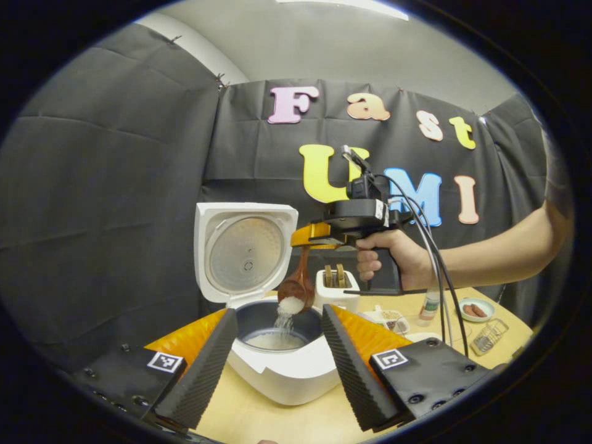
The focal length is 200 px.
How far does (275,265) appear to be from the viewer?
0.522 metres

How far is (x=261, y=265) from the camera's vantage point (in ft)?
1.584

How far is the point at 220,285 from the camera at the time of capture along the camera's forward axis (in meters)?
0.409

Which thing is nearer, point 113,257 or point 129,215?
point 113,257

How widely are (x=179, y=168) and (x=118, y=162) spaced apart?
33.3 cm

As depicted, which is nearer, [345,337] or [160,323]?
[345,337]

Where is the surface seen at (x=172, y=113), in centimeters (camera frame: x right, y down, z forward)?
(-58.6, -62.0, 68.1)

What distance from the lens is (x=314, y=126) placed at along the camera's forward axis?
97.3 centimetres

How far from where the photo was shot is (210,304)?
949mm

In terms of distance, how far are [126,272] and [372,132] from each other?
1.400 metres

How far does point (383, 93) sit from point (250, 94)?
859 millimetres

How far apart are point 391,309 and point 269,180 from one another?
89.3cm

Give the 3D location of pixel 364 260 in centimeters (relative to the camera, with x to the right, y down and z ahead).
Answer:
(10.1, 6.3, 27.2)

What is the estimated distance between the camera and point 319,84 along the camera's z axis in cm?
96.8

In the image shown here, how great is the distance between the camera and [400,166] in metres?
0.916

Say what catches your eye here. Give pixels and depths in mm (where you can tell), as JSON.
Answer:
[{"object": "bottle", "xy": [428, 307], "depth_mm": 509}, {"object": "wire basket", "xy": [489, 336]}, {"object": "small dish", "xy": [476, 309]}, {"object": "single wooden spoon", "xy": [298, 285]}, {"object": "bench", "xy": [250, 416]}]

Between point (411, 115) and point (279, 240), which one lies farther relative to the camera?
point (411, 115)

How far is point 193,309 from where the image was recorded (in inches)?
33.00
